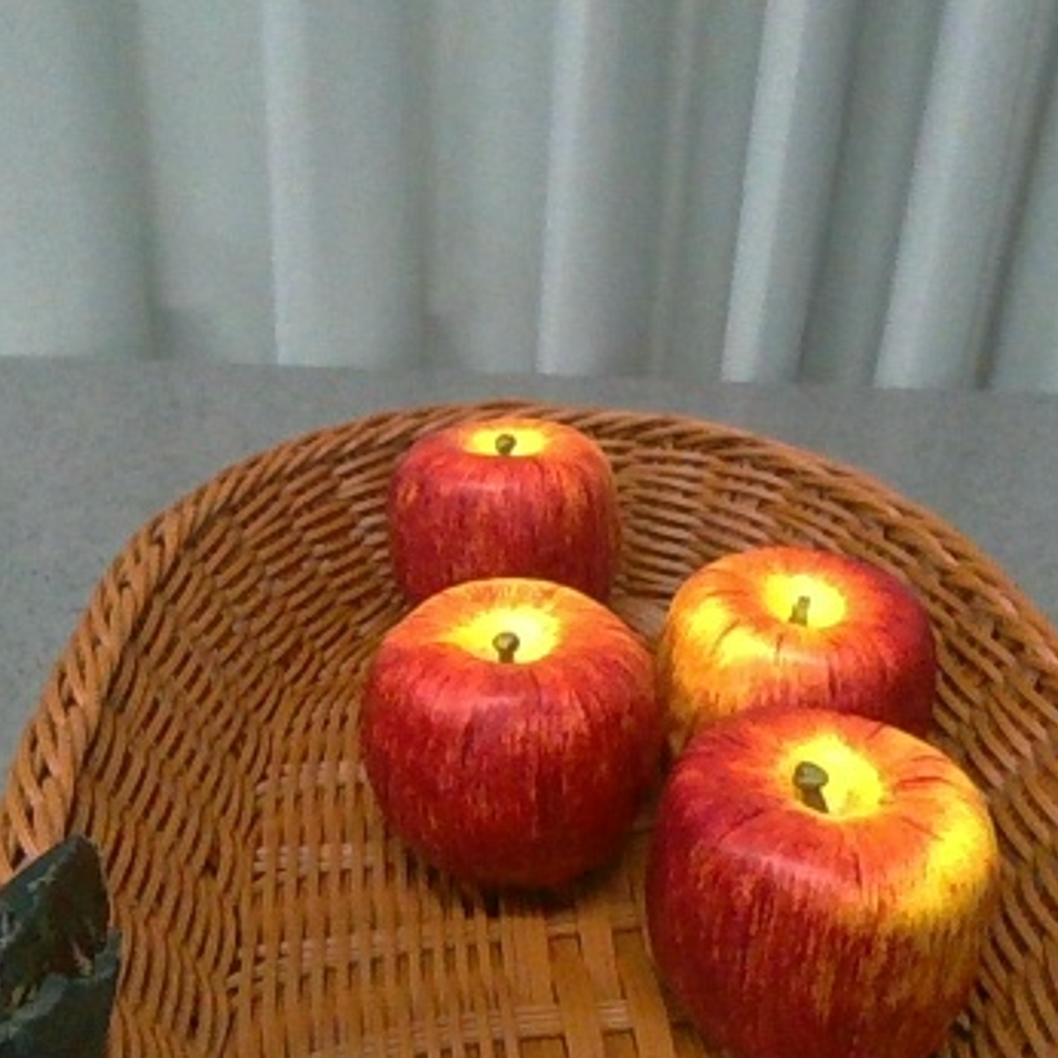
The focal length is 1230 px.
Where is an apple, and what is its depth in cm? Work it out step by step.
Pixel: (827, 885)
Edge pixels: (649, 859), (986, 934)
Size in pixels = sqrt((986 - 649)**2 + (934 - 859)**2) = 345 px
True size ~ 6.3 cm
Distance = focal length * true size / size in pixels = 1230 * 6.3 / 345 = 22.5 cm
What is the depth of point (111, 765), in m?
0.269
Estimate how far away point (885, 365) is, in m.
0.662
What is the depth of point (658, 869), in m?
0.241
